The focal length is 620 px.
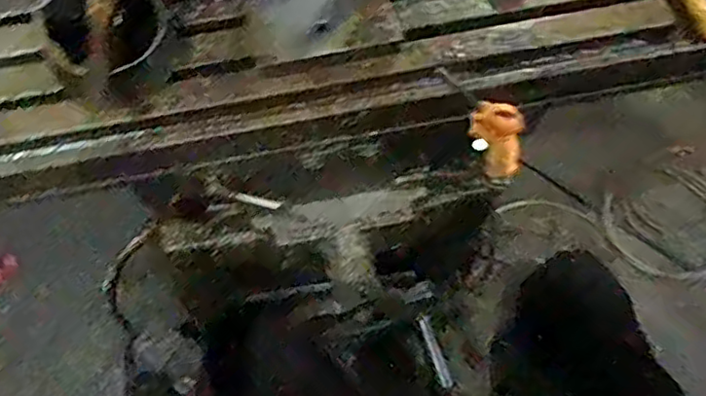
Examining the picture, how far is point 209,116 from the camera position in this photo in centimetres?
52.5

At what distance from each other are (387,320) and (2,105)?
43.6 centimetres

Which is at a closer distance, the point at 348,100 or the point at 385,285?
the point at 348,100

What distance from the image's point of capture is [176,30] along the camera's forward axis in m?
0.548

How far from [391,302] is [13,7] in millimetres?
493

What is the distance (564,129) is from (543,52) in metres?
0.101

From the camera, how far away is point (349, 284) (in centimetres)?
67.4

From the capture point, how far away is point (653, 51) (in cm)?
58.6

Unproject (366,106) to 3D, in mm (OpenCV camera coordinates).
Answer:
(11, -81, 543)

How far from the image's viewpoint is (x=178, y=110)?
20.43 inches

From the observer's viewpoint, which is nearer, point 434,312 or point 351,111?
point 351,111

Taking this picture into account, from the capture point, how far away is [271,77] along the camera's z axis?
0.534 metres

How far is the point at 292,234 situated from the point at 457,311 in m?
0.196

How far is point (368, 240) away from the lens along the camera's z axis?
67.8cm

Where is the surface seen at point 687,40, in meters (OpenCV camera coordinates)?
(0.295, -0.142, 0.580)

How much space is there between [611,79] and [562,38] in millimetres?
64

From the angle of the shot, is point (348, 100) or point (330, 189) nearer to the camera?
point (348, 100)

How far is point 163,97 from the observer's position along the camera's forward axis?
1.706 ft

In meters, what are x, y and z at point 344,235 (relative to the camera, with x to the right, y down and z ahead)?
(-0.011, 0.040, 0.670)

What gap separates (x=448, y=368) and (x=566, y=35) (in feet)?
1.158

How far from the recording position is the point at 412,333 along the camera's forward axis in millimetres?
678
